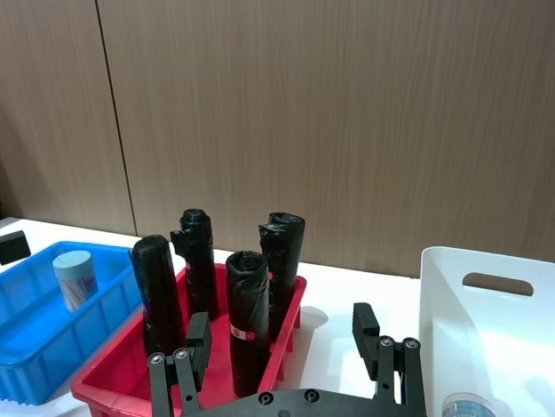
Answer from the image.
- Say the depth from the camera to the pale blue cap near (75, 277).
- roughly 49 centimetres
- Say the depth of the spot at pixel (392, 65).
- roughly 50 centimetres
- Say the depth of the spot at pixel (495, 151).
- roughly 50 centimetres
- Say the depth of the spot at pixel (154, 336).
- roughly 39 centimetres
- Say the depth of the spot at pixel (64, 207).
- roughly 80 centimetres
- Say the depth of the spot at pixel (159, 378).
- roughly 13 centimetres
